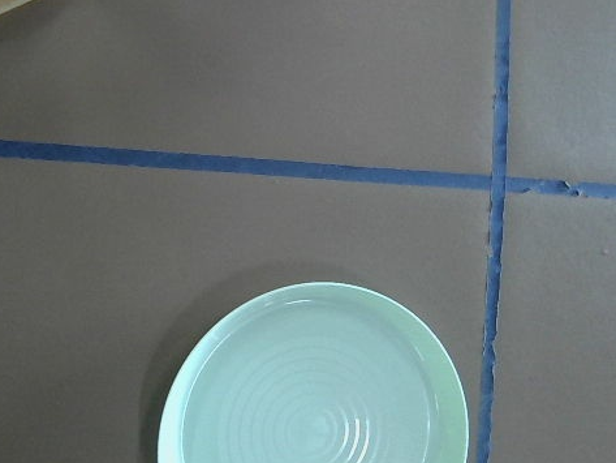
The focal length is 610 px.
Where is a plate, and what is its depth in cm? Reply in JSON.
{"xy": [317, 407], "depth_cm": 37.0}
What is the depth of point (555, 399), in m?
0.40
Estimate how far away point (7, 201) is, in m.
0.35
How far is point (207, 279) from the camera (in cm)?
36.4
